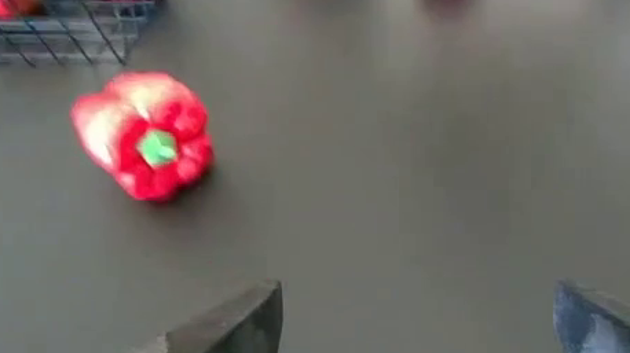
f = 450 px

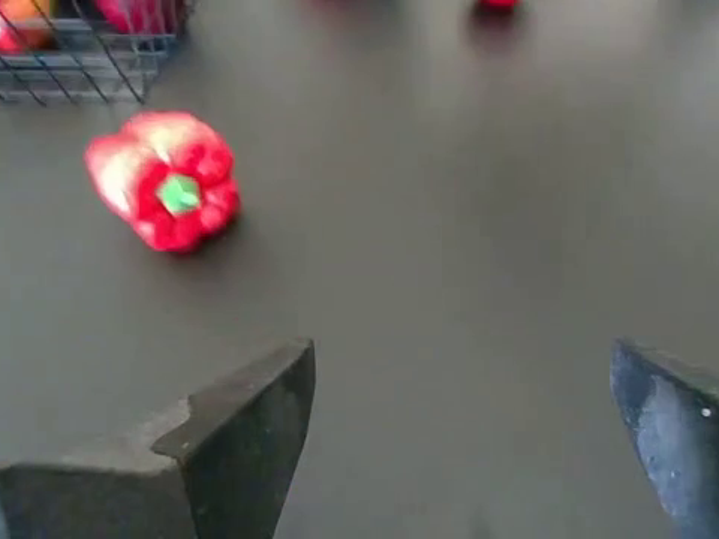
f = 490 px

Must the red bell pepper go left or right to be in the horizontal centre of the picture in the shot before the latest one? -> right
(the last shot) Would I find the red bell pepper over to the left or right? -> left
